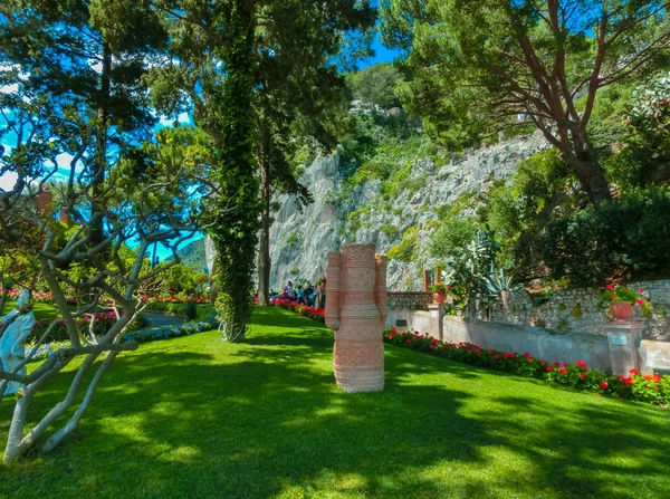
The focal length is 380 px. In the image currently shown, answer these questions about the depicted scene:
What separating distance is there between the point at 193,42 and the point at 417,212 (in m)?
31.2

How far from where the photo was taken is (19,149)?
363cm

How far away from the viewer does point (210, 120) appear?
1434cm

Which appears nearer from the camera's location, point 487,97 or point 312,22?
point 312,22

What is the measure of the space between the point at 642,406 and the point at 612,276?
26.4ft

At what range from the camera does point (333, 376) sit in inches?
239

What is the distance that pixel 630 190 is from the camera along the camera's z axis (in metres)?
14.7

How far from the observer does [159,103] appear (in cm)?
1371

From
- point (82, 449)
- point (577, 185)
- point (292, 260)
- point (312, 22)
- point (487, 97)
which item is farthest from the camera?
point (292, 260)

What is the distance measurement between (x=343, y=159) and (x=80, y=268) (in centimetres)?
4982

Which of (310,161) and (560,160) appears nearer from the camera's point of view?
(560,160)

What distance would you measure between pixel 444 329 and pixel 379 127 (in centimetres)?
5239

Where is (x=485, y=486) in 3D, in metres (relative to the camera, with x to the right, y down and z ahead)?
(1.26, 1.98, 3.17)

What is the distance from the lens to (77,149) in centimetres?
448

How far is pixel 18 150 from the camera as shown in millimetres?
3617

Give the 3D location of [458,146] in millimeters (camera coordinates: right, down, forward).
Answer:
(4669, -3888, 14305)

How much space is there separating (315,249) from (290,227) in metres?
7.81

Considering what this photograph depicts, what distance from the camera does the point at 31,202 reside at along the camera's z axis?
432 cm

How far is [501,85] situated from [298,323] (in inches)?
430

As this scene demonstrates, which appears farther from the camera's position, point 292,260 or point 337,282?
point 292,260

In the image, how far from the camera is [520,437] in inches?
161

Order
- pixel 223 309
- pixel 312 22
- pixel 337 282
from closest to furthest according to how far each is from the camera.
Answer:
pixel 337 282 → pixel 223 309 → pixel 312 22

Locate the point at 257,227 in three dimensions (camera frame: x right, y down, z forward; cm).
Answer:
(-191, -55, 932)
